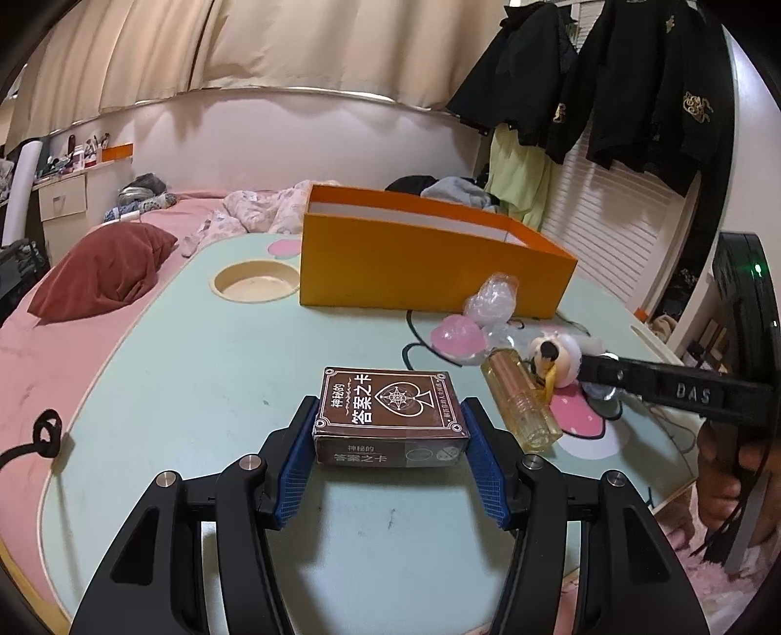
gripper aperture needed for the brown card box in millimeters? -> roughly 54 mm
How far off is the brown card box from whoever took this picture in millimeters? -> roughly 106 mm
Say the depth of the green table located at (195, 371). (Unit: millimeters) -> roughly 137 mm
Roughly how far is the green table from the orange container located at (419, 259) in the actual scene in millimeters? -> roughly 160 mm
